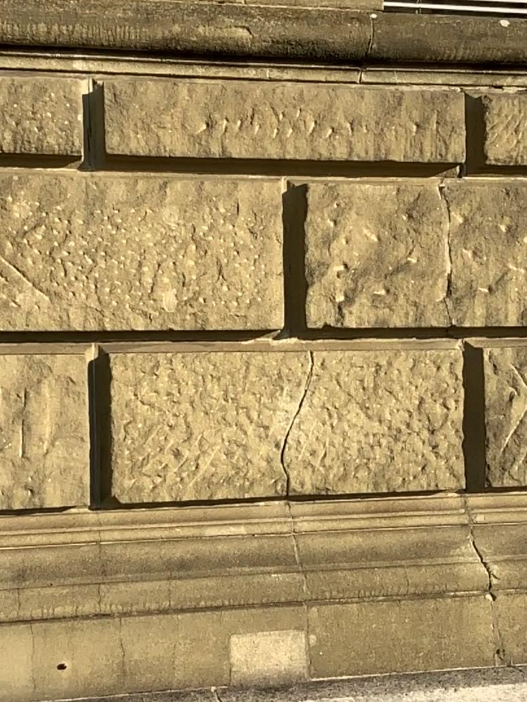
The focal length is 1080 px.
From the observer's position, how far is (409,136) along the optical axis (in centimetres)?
335

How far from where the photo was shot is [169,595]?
311cm

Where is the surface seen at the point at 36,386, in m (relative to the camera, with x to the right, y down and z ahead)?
(-0.65, 0.10, 3.10)

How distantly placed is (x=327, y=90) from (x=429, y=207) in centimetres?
47

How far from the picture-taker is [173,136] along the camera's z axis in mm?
3192

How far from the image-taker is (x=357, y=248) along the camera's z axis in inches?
130

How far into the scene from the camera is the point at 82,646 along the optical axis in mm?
3013

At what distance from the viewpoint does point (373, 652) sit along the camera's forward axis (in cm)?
319

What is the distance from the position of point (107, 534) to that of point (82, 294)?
27.7 inches

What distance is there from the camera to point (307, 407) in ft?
10.7

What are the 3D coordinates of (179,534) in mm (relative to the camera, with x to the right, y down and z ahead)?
(-250, 545, 3205)

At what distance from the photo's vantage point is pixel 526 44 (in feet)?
11.2

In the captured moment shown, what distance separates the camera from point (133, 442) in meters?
3.16

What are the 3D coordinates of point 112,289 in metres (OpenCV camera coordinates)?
(-0.43, -0.18, 3.13)
